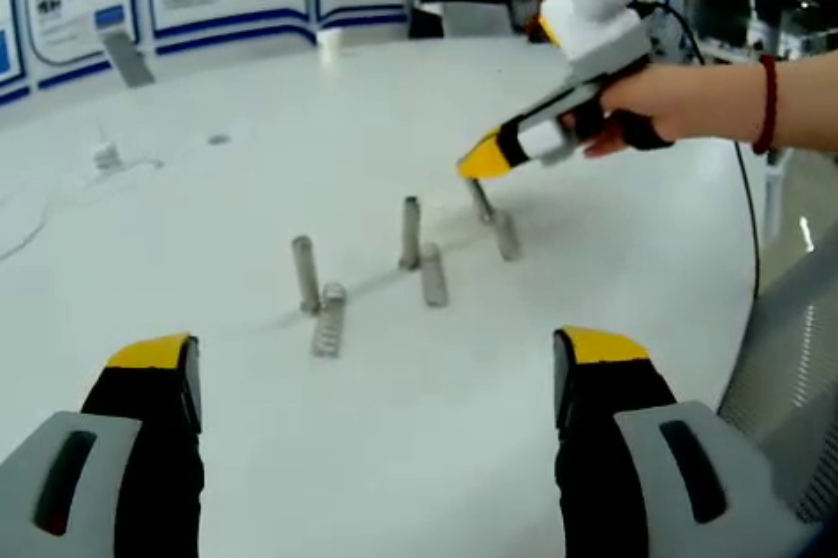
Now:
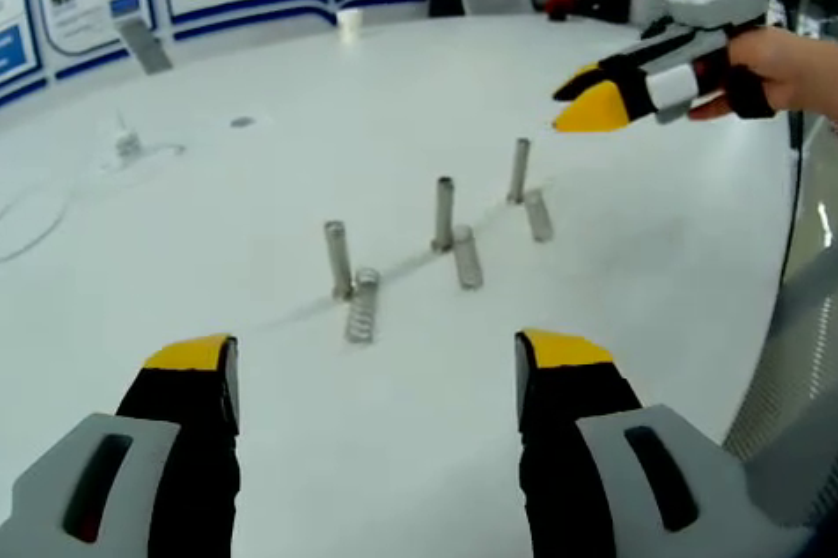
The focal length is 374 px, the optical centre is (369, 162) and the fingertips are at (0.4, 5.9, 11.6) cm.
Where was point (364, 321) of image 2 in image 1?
[331, 335]
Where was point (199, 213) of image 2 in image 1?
[174, 227]
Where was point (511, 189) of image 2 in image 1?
[478, 209]
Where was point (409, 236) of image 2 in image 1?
[376, 254]
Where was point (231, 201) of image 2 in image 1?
[205, 216]
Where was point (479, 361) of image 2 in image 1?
[444, 377]
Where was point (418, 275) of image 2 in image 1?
[384, 292]
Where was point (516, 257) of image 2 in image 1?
[483, 276]
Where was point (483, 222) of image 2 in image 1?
[450, 241]
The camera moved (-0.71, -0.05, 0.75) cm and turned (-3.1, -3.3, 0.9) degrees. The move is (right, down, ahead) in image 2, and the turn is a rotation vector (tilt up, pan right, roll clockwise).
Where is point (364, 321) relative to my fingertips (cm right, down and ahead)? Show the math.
In image 1: (331, 335)
Lens distortion: too large to triangulate
Estimated depth ≈ 21.3 cm
Right of the camera ≈ -0.3 cm
Down from the camera ≈ 9.7 cm
From the fingertips = (right, down, depth) - fingertips = (-0.3, 9.7, 21.3) - (0.4, 5.9, 11.6) = (-0.7, 3.8, 9.7) cm
Between the fingers? no
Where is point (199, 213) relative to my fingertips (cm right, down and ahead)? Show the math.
In image 1: (174, 227)
Lens distortion: too large to triangulate
Estimated depth ≈ 32.3 cm
Right of the camera ≈ -15.9 cm
Down from the camera ≈ 4.8 cm
From the fingertips = (right, down, depth) - fingertips = (-15.9, 4.8, 32.3) - (0.4, 5.9, 11.6) = (-16.3, -1.1, 20.7) cm
Between the fingers? no
